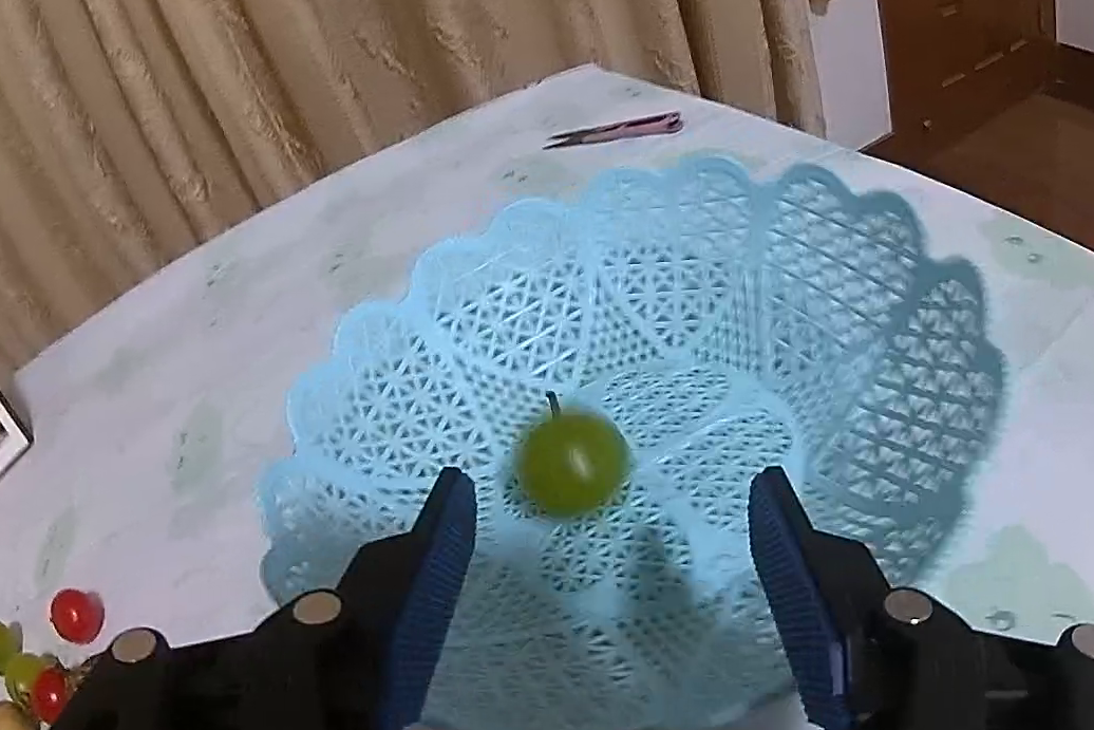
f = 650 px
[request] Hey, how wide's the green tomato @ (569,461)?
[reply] 1.3 inches.
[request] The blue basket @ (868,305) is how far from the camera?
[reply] 7.8 inches.
